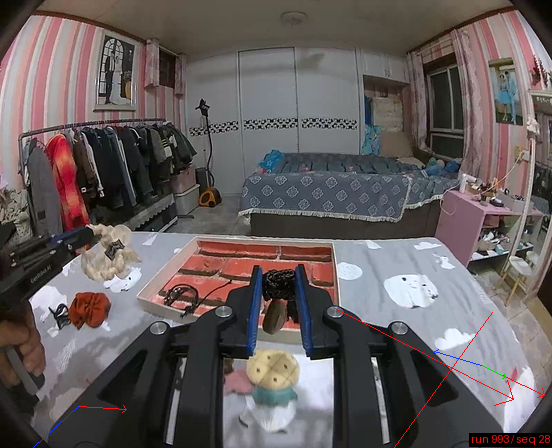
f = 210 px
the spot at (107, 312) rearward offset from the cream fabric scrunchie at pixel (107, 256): 11 cm
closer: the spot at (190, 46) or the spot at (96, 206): the spot at (96, 206)
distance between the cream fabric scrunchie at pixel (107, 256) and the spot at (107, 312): 23 cm
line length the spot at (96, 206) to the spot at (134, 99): 148 cm
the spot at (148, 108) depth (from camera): 230 cm
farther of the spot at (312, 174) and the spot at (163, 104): the spot at (163, 104)
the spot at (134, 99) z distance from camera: 194 cm
